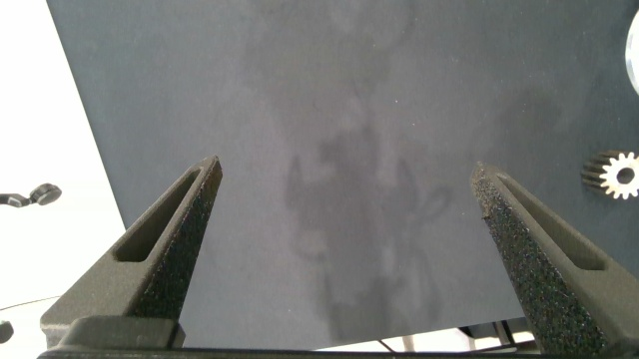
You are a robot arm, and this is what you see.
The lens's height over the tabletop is 33.3 centimeters.
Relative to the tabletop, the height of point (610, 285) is 26.0 centimeters.
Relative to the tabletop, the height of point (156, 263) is 26.5 centimeters.
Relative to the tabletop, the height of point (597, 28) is 0.0 centimeters.
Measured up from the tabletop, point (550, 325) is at 25.5 centimeters.
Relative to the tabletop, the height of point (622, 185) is 2.3 centimeters.
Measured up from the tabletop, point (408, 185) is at 0.0 centimeters.
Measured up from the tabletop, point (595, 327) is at 26.8 centimeters.
